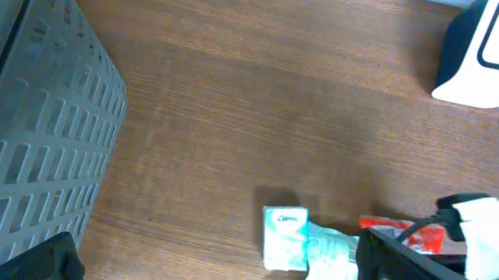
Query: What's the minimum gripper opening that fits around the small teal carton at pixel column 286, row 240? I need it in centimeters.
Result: 5.3 cm.
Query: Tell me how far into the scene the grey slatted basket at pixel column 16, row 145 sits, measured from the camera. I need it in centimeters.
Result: 18.1 cm.
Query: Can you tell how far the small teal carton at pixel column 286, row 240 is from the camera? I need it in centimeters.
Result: 34.2 cm.
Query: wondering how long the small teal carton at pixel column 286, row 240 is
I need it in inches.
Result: 3.1 in.
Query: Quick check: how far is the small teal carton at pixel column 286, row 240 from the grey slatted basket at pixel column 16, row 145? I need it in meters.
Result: 0.290 m.
